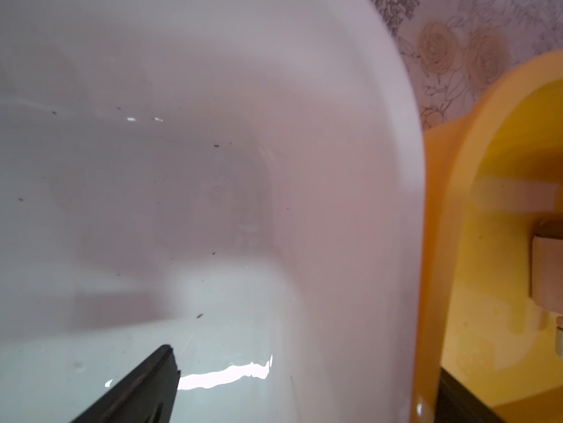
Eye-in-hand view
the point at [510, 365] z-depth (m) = 0.17
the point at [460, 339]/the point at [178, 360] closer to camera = point at [178, 360]
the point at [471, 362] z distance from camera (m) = 0.16
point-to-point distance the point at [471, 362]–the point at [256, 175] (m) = 0.20
